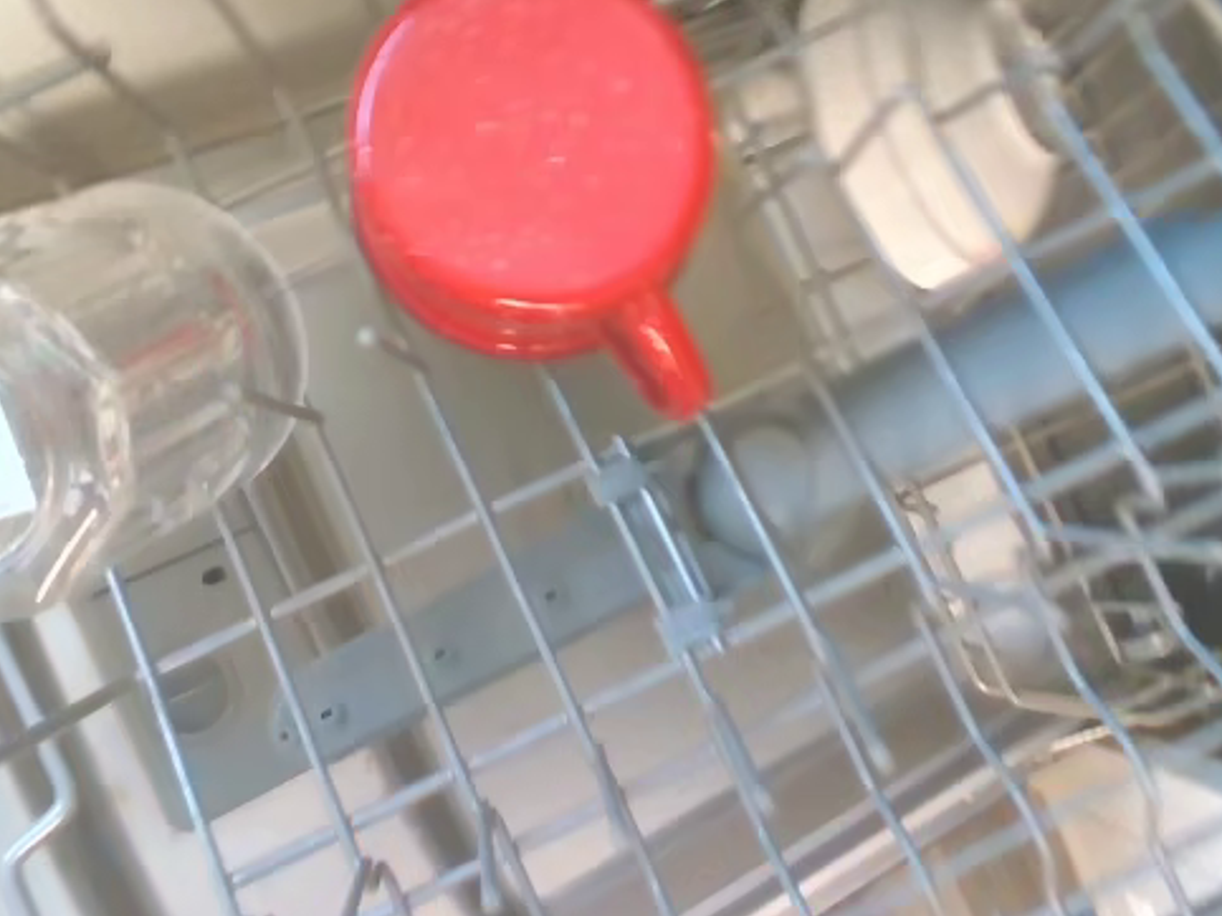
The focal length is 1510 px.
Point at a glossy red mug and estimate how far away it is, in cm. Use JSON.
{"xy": [532, 127], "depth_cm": 32.4}
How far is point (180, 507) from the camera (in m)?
0.33
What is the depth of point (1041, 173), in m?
0.66
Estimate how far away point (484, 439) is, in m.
0.67
